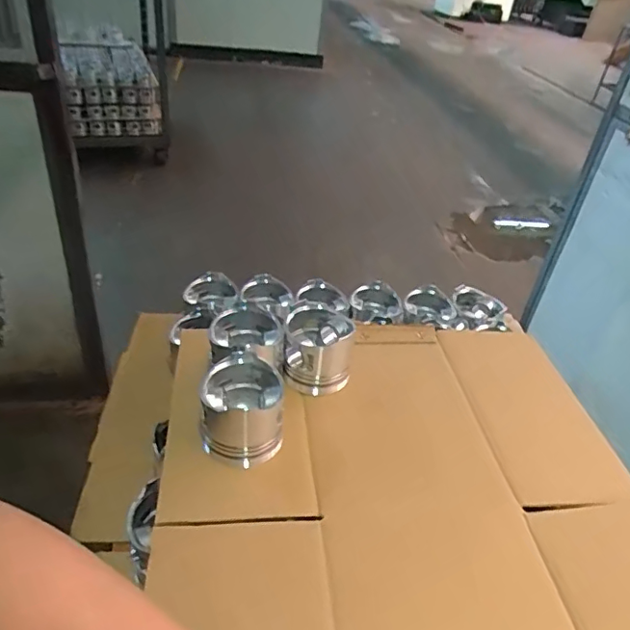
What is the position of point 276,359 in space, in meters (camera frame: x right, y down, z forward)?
(-0.047, 0.055, 0.662)

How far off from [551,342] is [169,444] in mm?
1563

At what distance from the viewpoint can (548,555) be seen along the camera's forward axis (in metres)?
0.545

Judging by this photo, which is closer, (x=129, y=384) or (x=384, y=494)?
(x=384, y=494)

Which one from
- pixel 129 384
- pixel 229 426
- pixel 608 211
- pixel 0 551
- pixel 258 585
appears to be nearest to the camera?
pixel 0 551

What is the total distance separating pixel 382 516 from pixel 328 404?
5.74 inches

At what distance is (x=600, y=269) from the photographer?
5.462 feet

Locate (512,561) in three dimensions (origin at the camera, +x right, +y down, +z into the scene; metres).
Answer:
(0.200, 0.248, 0.544)

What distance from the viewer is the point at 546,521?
0.564m

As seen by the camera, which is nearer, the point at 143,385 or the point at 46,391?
the point at 143,385

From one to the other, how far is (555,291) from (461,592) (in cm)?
150.5

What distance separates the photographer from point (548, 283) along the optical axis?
1848 millimetres

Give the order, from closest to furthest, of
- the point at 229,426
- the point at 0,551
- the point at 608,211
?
the point at 0,551 → the point at 229,426 → the point at 608,211

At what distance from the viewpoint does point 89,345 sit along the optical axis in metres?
1.685

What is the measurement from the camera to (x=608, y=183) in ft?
5.205

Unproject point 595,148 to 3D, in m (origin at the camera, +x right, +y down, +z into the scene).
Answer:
(0.836, -0.495, 1.605)

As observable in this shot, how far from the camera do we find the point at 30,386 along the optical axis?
1732 mm

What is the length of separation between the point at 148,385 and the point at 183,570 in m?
0.409

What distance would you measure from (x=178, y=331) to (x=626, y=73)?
1.428 meters

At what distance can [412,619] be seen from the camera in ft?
1.784

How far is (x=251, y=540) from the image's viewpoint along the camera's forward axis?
516mm

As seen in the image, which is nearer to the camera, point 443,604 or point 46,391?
point 443,604

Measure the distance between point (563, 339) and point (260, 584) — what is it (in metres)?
1.594
